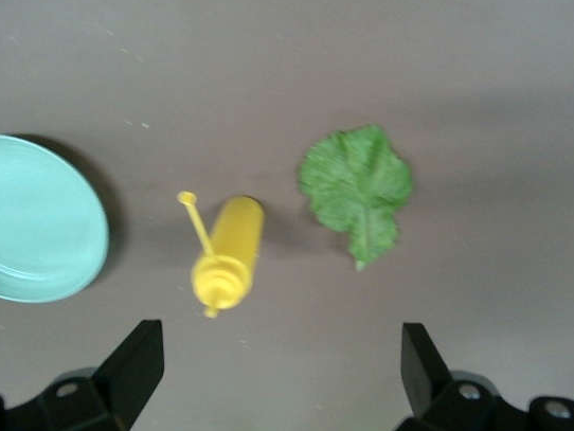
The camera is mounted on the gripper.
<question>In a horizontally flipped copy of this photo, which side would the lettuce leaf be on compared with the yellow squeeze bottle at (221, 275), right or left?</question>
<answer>left</answer>
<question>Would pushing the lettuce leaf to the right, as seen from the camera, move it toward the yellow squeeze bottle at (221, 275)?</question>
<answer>no</answer>
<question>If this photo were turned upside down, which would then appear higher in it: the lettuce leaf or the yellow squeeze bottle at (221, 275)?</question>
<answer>the yellow squeeze bottle</answer>
